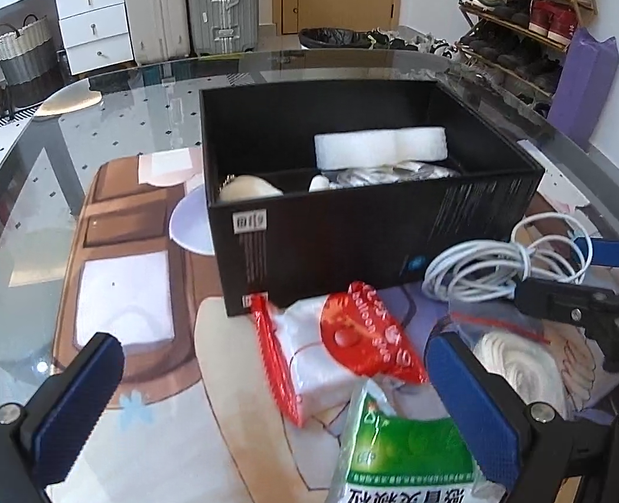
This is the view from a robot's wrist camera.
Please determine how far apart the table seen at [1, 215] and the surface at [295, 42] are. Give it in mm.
Around 2123 millimetres, point to point.
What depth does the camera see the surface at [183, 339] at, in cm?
About 16.9 centimetres from the camera.
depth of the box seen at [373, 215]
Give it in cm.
The depth is 15.2 centimetres.
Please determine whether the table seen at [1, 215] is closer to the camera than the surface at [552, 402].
nope
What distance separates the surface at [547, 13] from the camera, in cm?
I'd say 97.8 centimetres.
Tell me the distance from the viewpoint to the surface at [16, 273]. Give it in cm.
18.6 centimetres.
